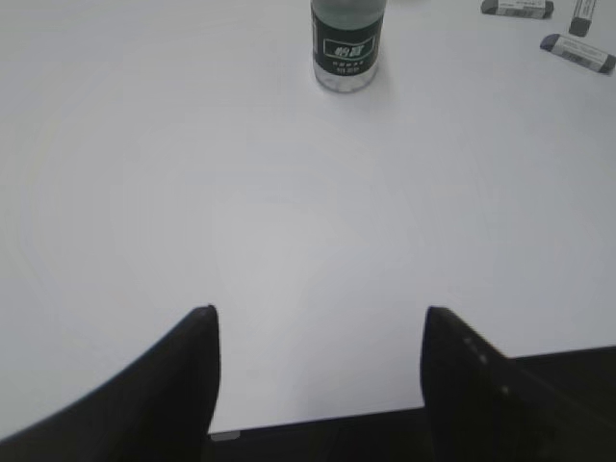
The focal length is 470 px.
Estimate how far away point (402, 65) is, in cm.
44.6
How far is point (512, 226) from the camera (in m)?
0.373
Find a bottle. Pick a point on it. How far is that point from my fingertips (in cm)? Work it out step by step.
Where the fingertips would meet: at (318, 353), depth ≈ 12.0 cm
Bottle: at (345, 24), depth ≈ 36.3 cm
Ahead = object depth - fingertip depth = 36.3 - 12.0 = 24.3 cm
Right of the fingertips ≈ 2.6 cm
Down from the fingertips ≈ -17.9 cm
Straight-line distance = sqrt(ahead^2 + right^2 + down^2) = sqrt(24.3^2 + 2.6^2 + (-17.9)^2) = 30.3 cm
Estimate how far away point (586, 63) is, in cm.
43.5
